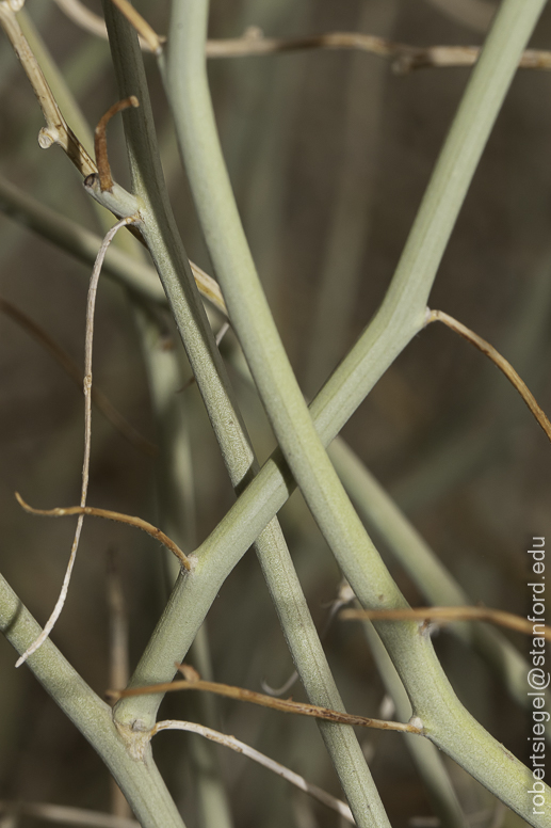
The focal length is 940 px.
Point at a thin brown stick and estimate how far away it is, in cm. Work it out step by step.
Position in the image: (264, 701)
Endpoints: (109, 690), (422, 731)
Size in pixels = √((422 - 109)² + (731 - 690)²) = 316 px
Real size ≈ 2.2 cm
Distance = focal length × real size / size in pixels = 940 × 2.2 / 316 = 6.5 cm
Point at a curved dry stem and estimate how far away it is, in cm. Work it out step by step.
Position in the image: (88, 438)
Endpoints: (18, 665), (120, 220)
Size in pixels = √((120 - 18)² + (665 - 220)²) = 457 px
Real size ≈ 3.2 cm
Distance = focal length × real size / size in pixels = 940 × 3.2 / 457 = 6.6 cm
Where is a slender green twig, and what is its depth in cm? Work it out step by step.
Position in the image: (233, 458)
Endpoints: (106, 10), (361, 823)
Size in pixels = √((361 - 106)² + (823 - 10)²) = 852 px
Real size ≈ 6.1 cm
Distance = focal length × real size / size in pixels = 940 × 6.1 / 852 = 6.7 cm
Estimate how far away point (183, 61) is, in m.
0.055
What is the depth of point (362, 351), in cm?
6.4
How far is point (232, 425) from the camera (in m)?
0.067
